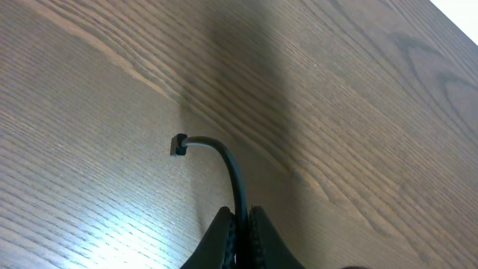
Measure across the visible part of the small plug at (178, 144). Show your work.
Real span ≈ 2.1 cm
Endpoints: (178, 134), (178, 155)
Span in the image = 155 − 134 = 21 px
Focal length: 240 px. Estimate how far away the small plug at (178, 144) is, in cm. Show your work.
Depth = focal length × real span ÷ span in the image = 240 × 2.1 ÷ 21 = 24.0 cm
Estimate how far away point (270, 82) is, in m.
0.28
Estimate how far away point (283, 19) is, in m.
0.30
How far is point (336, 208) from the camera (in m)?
0.29
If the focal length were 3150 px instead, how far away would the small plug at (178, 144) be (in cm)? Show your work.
Depth = focal length × real span ÷ span in the image = 3150 × 2.1 ÷ 21 = 315.0 cm
